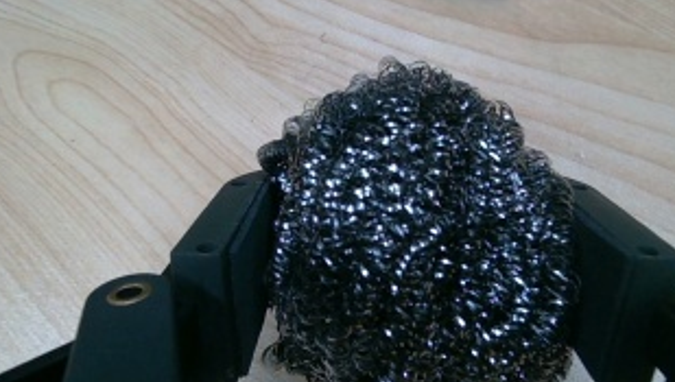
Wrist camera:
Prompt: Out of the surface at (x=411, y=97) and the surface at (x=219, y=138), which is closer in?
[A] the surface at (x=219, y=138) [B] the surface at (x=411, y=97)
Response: B

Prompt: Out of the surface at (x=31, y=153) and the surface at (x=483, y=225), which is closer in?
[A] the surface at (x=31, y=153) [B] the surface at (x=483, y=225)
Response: B

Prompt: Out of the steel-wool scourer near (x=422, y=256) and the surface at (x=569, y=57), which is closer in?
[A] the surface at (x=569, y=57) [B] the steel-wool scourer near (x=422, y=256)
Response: B

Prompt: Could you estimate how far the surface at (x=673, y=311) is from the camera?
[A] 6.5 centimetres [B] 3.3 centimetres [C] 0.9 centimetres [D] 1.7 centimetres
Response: A

